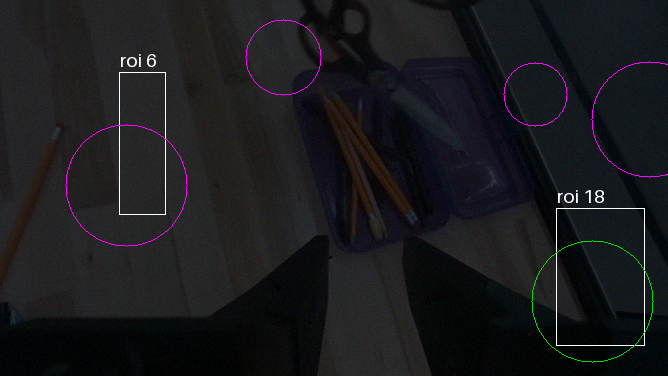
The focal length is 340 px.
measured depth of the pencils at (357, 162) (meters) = 0.391
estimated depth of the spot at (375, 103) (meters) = 0.437
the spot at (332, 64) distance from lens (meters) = 0.300
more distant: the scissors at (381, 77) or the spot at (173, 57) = spot at (173, 57)
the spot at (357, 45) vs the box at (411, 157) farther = box at (411, 157)
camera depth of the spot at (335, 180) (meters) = 0.400
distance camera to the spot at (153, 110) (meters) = 0.380
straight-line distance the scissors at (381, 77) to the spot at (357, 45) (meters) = 0.038
